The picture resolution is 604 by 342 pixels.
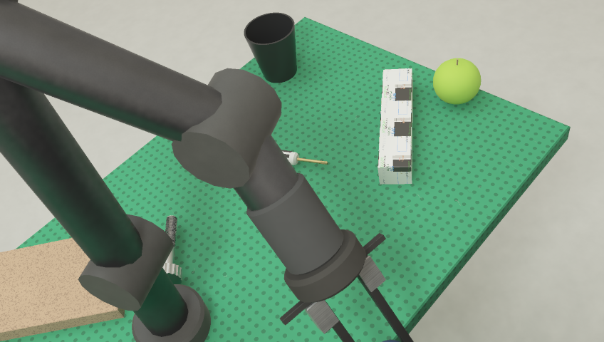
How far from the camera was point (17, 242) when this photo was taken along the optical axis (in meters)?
1.921

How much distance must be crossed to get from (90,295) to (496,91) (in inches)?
61.30

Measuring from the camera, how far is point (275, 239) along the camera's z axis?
1.753 ft

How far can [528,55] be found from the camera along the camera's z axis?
2.069 meters

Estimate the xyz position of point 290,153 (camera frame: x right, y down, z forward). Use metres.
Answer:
(-0.016, -0.026, 0.901)

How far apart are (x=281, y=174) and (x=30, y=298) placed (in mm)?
480

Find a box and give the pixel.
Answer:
(396, 127)

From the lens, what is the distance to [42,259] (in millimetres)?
850

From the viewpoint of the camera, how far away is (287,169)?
52.7 centimetres

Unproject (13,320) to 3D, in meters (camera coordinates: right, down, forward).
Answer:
(-0.377, 0.195, 0.793)

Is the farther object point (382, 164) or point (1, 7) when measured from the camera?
point (382, 164)

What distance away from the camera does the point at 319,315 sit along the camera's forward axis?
0.568 meters

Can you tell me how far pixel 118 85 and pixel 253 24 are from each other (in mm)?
595

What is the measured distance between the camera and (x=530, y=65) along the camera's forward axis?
2034 mm

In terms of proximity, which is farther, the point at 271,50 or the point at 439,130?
the point at 271,50

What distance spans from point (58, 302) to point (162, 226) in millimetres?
170

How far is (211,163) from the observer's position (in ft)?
1.658
